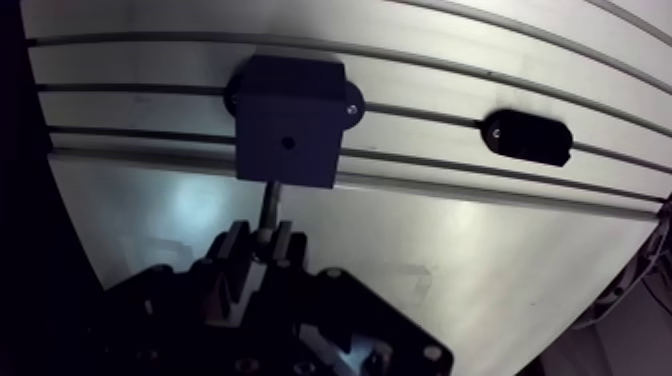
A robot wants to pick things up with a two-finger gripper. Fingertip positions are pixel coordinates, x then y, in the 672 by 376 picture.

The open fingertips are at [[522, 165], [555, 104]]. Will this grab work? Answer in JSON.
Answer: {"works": true}

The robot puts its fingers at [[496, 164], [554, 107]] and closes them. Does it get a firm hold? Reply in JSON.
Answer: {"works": true}

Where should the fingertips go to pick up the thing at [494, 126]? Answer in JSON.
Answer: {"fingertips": [[522, 165], [545, 102]]}

